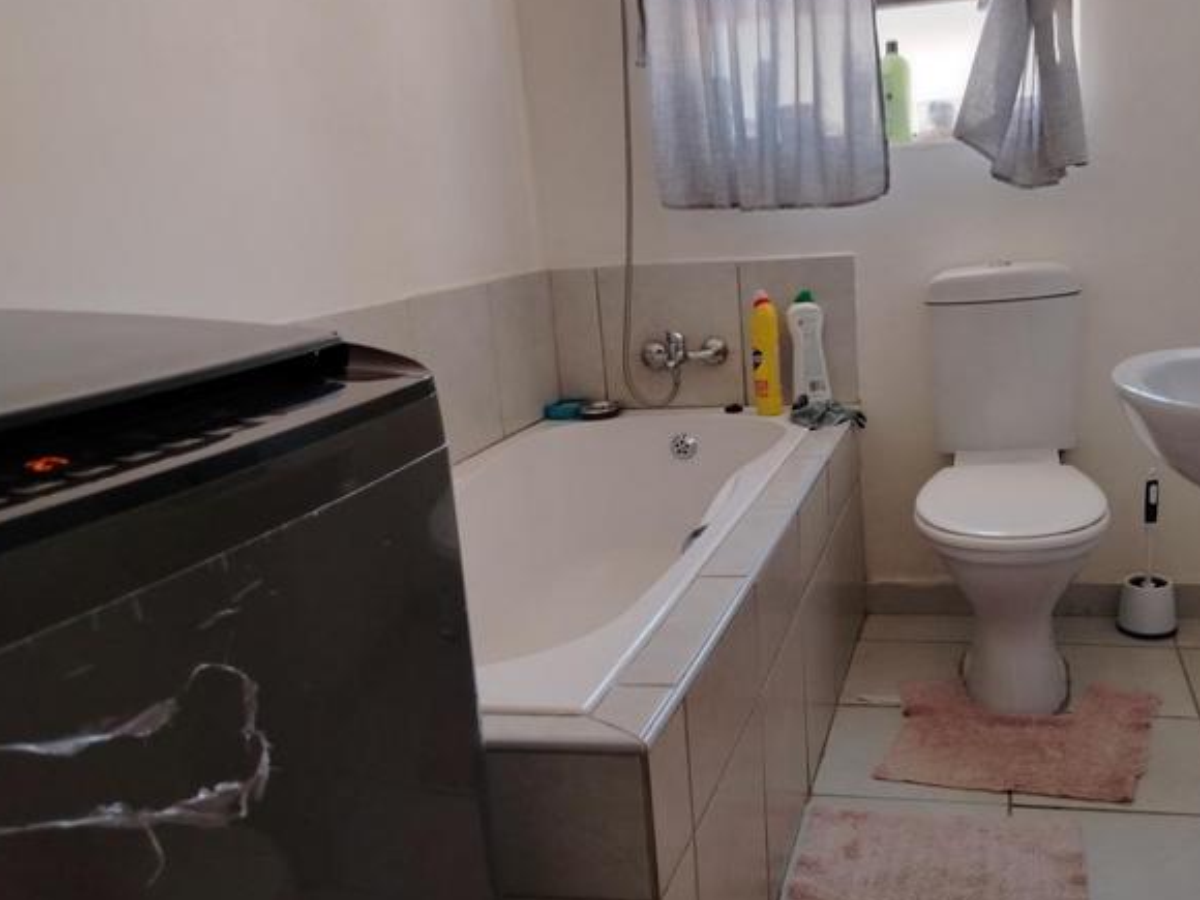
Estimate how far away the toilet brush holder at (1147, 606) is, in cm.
263.4
